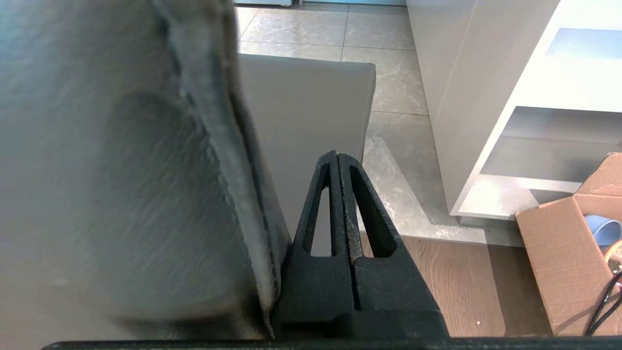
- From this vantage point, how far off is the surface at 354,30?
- 1818 millimetres
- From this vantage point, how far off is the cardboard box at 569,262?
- 668 millimetres
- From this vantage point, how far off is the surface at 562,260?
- 681 millimetres
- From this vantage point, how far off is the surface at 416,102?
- 1343 millimetres
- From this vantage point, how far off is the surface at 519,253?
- 853 millimetres
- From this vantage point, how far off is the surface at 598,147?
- 927 millimetres
